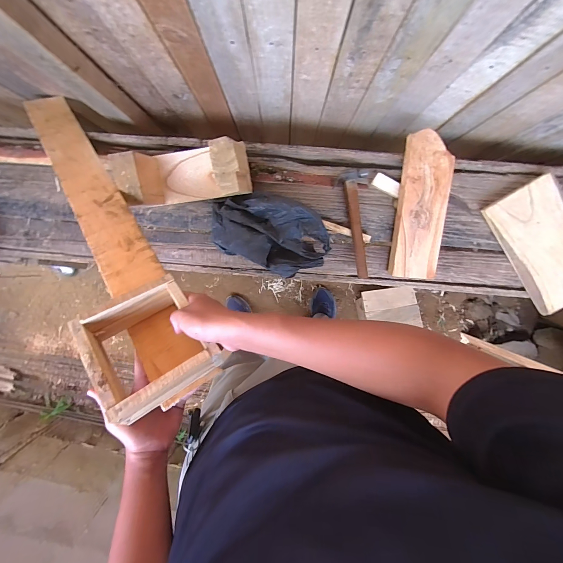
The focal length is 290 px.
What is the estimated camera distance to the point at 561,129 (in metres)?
0.759

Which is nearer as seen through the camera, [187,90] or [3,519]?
[187,90]

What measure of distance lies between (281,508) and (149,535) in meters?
0.262

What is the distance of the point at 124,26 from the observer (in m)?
0.517

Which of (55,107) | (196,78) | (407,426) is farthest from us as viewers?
(55,107)

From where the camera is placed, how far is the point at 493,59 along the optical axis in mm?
538

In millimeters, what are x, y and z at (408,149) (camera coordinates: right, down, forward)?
(311, -321, 717)

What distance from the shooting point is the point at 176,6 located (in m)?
0.469

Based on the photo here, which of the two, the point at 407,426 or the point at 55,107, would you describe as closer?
the point at 407,426

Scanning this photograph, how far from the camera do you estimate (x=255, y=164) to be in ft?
2.417

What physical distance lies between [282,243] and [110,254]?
13.28 inches

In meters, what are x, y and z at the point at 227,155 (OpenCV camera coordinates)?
(-0.110, -0.258, 0.604)

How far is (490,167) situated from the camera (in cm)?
76.5

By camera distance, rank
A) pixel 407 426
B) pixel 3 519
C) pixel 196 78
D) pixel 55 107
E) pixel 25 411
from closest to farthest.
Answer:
pixel 407 426
pixel 196 78
pixel 55 107
pixel 3 519
pixel 25 411

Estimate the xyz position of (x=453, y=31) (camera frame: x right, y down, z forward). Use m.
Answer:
(0.280, -0.405, 0.478)

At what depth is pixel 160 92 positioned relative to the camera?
29.29 inches

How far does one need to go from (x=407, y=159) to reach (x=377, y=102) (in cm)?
15.2

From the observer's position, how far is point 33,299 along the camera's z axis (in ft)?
4.735

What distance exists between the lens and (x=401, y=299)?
127.7 cm

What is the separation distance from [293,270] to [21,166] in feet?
2.417

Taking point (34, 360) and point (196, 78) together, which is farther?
point (34, 360)

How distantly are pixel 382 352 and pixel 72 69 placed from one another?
2.459ft

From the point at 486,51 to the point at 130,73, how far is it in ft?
2.374
